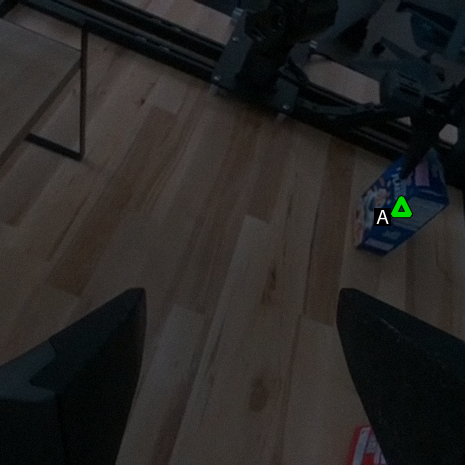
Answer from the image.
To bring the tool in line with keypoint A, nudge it right.
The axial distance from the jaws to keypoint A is 0.345 meters.
